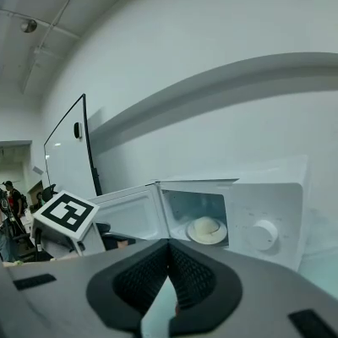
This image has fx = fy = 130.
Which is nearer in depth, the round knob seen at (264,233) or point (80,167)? the round knob seen at (264,233)
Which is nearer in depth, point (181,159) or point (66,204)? point (66,204)
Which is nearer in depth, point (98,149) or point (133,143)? point (133,143)
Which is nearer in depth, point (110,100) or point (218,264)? point (218,264)
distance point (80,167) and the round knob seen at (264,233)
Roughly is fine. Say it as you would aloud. one thousand sixty-one millimetres
